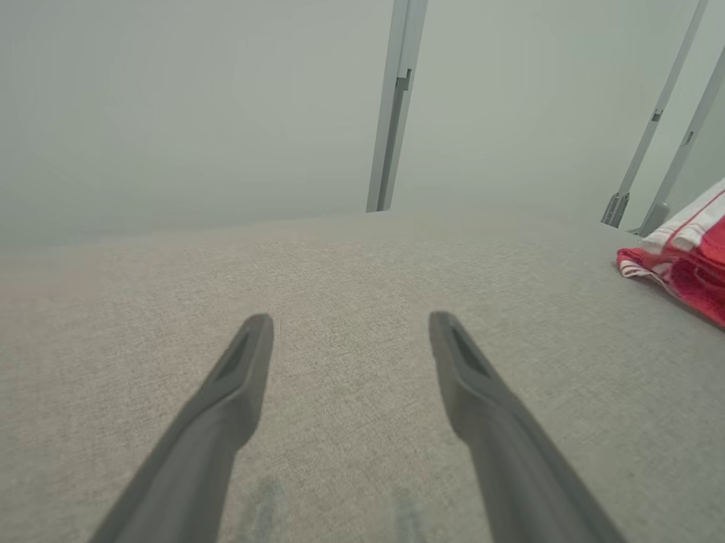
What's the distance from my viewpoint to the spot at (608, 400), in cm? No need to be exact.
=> Around 20 cm.
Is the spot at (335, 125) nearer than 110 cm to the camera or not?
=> yes
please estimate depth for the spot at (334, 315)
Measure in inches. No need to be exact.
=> Around 9 in.
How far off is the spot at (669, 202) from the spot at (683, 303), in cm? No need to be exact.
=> Roughly 117 cm in a straight line.
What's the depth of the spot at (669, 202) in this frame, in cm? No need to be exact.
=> About 123 cm from the camera.
